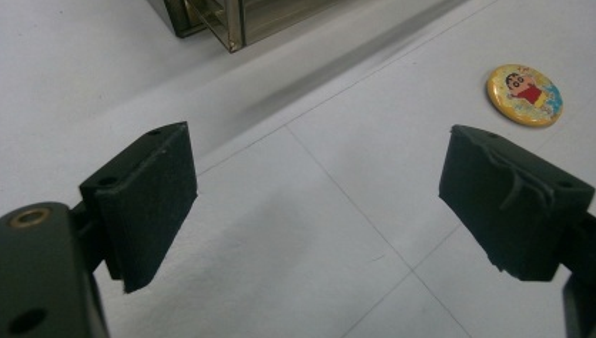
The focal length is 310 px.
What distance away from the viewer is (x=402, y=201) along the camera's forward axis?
0.147m

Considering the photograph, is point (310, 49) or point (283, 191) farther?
point (310, 49)

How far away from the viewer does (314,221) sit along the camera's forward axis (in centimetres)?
13.9

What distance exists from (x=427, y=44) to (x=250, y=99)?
121 mm

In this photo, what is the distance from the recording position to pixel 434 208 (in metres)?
0.146

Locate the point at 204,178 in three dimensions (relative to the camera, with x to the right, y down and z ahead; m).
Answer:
(-0.043, 0.005, 0.144)

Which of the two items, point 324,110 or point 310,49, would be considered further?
point 310,49

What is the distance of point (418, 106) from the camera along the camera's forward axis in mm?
174

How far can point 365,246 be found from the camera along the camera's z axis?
135mm

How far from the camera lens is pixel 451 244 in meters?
0.139

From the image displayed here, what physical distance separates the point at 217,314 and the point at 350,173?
0.278 ft

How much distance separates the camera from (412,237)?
13.9cm

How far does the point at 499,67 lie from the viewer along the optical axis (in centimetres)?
18.6

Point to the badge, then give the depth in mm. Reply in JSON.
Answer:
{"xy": [525, 94], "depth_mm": 176}

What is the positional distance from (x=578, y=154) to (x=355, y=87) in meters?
0.126

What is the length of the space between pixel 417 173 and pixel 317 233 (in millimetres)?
60

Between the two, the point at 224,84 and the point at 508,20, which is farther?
the point at 508,20

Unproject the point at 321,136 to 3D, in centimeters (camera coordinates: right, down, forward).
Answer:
(1.2, -1.7, 16.1)
